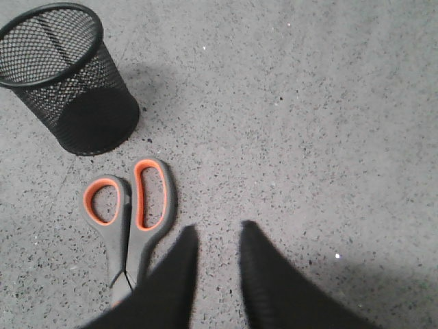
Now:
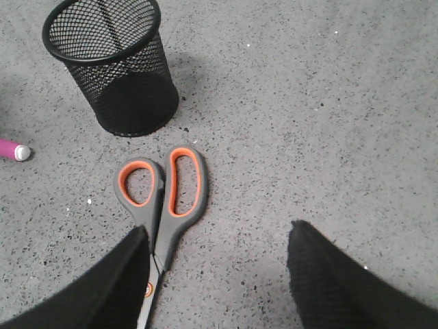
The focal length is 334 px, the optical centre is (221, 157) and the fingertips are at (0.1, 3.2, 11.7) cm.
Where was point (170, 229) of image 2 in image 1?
[140, 244]
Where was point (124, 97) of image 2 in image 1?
[80, 116]
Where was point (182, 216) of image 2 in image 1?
[151, 229]
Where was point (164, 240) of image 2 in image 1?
[134, 256]
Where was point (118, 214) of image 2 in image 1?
[87, 235]
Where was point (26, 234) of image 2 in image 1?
out of view
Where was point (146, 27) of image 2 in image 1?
[92, 42]
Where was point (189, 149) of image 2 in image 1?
[152, 160]
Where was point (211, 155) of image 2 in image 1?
[177, 163]
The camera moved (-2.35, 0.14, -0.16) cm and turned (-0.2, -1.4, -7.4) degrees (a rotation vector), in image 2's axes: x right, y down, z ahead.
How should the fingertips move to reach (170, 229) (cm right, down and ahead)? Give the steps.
In image 1: (140, 244)
Lens distortion: small
Corrected for the turn = (140, 244) rotated by (0.2, 1.4, 7.4) degrees = (138, 232)
Parallax in x = 138 - 170 = -32 px
Pixels from centre = 138 - 221 = -83 px
Depth = (focal length * move right - pixels from centre * move ahead) / parallax = (334 * (-2.35) - (-83) * (-0.16)) / (-32) = (-784.9 - 13.28) / (-32) = -798.18 / (-32) = 24.9 cm
Right of the camera = (x - centre x) * depth / focal length = (170 - 221) * 24.9 / 334 = -3.8 cm
Down from the camera = (y - centre y) * depth / focal length = (229 - 157) * 24.9 / 334 = 5.4 cm
Offset = (right, down, depth) - fingertips = (-3.8, 5.4, 24.9) - (0.1, 3.2, 11.7) = (-3.9, 2.2, 13.2) cm
If I closed now, would that point be between the fingertips? no
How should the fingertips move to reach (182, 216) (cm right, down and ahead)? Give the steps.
In image 1: (151, 229)
Lens distortion: small
Corrected for the turn = (151, 229) rotated by (0.2, 1.4, 7.4) degrees = (151, 218)
Parallax in x = 151 - 182 = -31 px
Pixels from centre = 151 - 221 = -70 px
Depth = (focal length * move right - pixels from centre * move ahead) / parallax = (334 * (-2.35) - (-70) * (-0.16)) / (-31) = (-784.9 - 11.2) / (-31) = -796.1 / (-31) = 25.7 cm
Right of the camera = (x - centre x) * depth / focal length = (182 - 221) * 25.7 / 334 = -3.0 cm
Down from the camera = (y - centre y) * depth / focal length = (216 - 157) * 25.7 / 334 = 4.5 cm
Offset = (right, down, depth) - fingertips = (-3.0, 4.5, 25.7) - (0.1, 3.2, 11.7) = (-3.1, 1.3, 14.0) cm
If I closed now, would that point be between the fingertips? no
